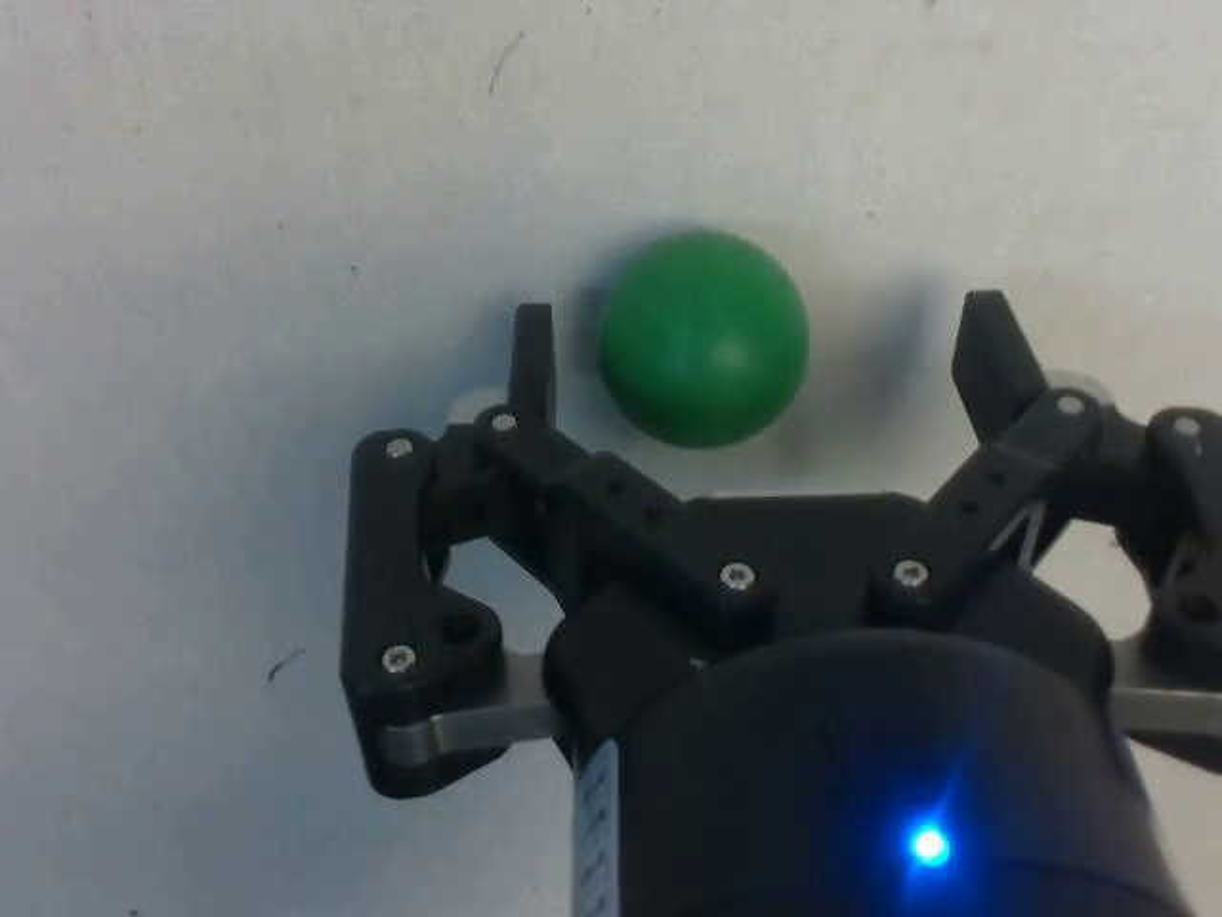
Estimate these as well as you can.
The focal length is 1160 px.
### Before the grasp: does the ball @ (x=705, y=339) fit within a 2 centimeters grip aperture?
No.

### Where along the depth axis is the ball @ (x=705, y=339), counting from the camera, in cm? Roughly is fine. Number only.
22

